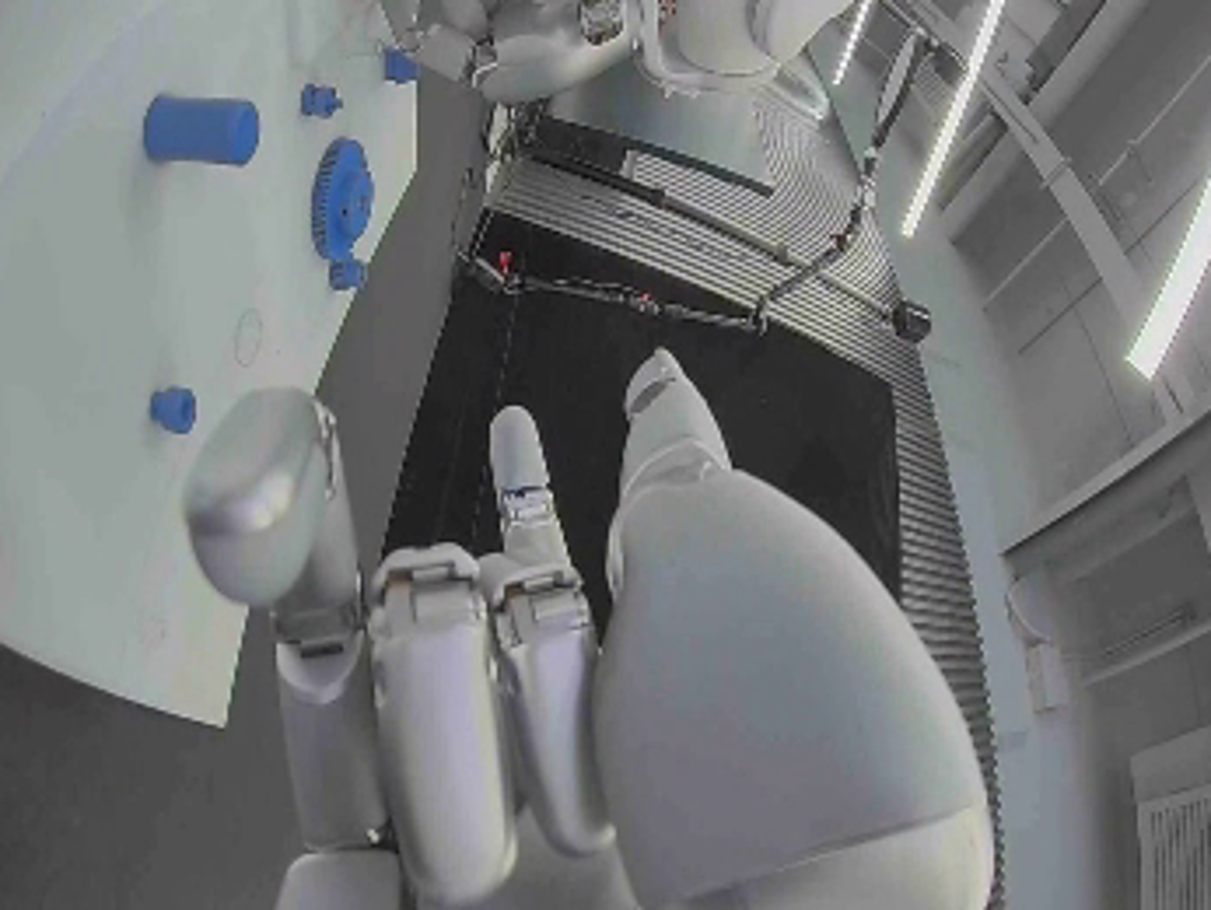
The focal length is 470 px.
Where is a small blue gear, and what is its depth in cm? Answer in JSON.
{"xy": [341, 183], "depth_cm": 21.4}
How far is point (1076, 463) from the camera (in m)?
2.01
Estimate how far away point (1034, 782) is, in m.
1.54
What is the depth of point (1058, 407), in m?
2.20
